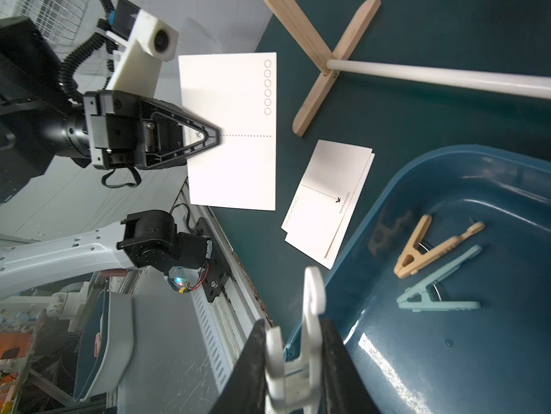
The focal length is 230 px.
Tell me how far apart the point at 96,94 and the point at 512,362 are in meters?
0.387

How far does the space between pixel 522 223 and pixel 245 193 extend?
0.241m

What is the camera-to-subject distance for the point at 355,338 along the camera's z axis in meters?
0.234

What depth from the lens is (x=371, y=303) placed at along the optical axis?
23.1 cm

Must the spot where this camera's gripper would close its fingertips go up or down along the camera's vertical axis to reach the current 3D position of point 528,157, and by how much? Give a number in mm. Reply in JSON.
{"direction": "up", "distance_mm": 76}

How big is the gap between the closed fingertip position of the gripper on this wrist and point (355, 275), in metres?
0.137

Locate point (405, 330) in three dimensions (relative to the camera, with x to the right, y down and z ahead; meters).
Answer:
(0.117, 0.103, 0.203)

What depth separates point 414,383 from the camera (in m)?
0.187

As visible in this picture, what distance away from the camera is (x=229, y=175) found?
25.5cm

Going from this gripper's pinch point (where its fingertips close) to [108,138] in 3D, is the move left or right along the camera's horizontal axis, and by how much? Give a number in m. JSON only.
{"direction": "left", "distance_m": 0.161}

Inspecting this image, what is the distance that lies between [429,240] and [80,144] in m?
0.366

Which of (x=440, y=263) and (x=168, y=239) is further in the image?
(x=168, y=239)

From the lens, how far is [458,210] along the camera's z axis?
19.8cm

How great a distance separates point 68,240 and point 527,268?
56.3 cm

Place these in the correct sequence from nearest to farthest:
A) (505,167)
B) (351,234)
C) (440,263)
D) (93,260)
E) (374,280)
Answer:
(505,167), (440,263), (374,280), (351,234), (93,260)

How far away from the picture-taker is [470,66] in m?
0.227

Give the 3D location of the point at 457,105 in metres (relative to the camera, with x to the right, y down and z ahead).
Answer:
(0.188, -0.097, 0.224)

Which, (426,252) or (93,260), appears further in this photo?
(93,260)

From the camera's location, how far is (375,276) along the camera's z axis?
0.228m

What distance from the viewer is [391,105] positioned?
283 millimetres

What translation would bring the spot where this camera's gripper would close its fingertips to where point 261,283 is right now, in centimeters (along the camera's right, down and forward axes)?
(-2.7, 6.0, 26.4)

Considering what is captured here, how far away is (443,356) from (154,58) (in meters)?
0.358

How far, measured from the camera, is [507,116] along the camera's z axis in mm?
191

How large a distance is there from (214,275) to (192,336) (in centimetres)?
11.6

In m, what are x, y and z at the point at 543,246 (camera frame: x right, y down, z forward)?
(0.194, 0.027, 0.154)

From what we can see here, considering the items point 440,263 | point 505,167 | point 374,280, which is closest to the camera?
point 505,167

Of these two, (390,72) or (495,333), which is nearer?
(495,333)
